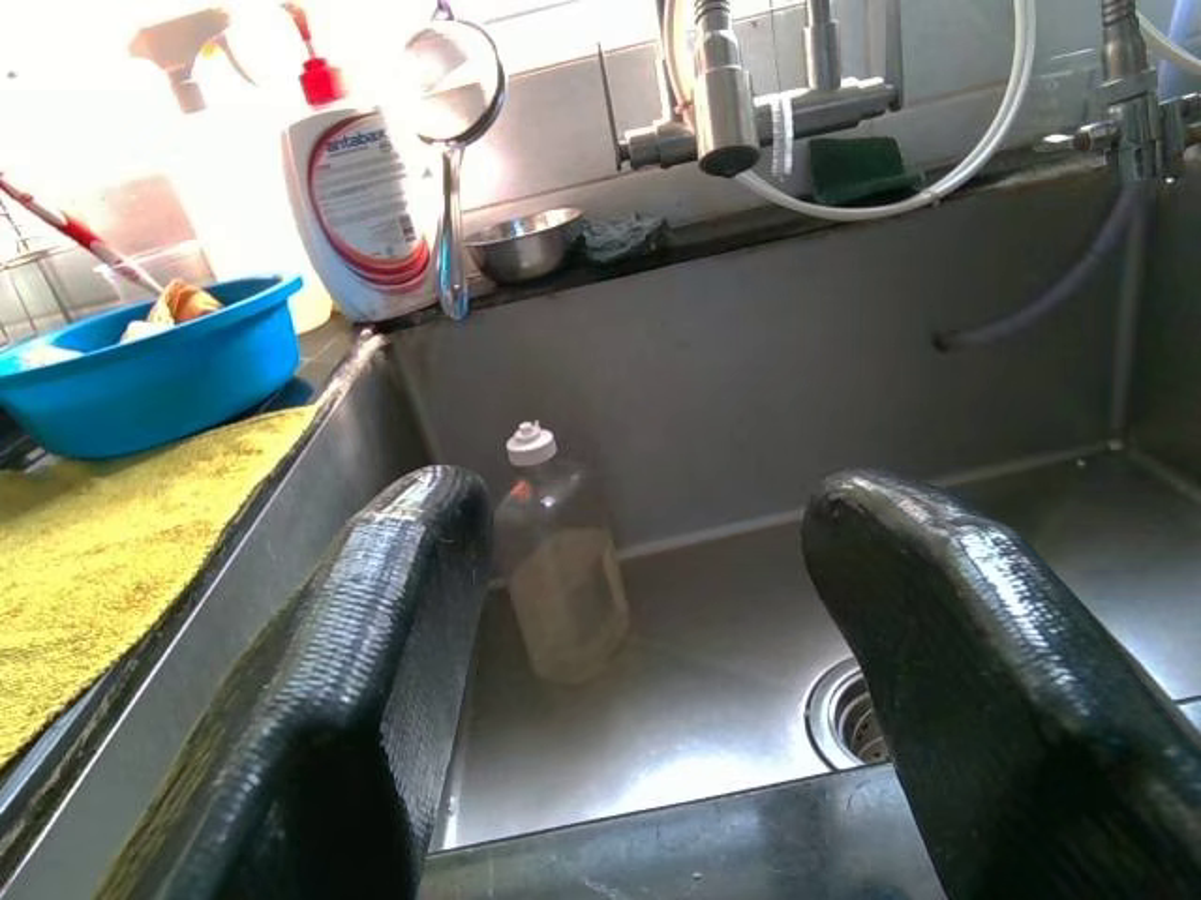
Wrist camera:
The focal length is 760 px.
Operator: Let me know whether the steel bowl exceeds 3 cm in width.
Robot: yes
